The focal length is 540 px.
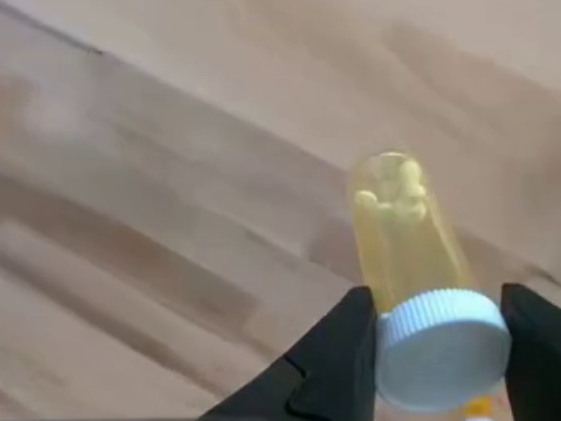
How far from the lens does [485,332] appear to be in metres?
0.086

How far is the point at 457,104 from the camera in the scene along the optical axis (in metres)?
0.250

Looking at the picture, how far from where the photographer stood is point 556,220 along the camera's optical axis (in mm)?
234

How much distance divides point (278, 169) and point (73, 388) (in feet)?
0.816

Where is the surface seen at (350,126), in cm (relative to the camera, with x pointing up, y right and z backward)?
(4.2, 3.5, -26.5)

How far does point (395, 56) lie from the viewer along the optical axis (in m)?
0.259

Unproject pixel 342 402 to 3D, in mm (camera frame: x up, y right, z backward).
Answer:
(-23, 8, -65)

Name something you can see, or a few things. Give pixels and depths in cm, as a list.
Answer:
- yellow medicine bottle (396,233): 11.3 cm

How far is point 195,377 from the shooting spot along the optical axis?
17.56 inches

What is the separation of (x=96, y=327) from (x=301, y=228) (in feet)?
0.624

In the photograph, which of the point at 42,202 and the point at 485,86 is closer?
the point at 485,86

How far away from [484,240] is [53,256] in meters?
0.373

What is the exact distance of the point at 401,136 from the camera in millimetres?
258

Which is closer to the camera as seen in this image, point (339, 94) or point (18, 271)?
point (339, 94)

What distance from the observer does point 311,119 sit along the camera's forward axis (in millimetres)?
272

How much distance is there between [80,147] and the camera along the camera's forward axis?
19.07 inches

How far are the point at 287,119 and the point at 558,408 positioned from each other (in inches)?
8.79

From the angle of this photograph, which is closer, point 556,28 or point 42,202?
point 556,28
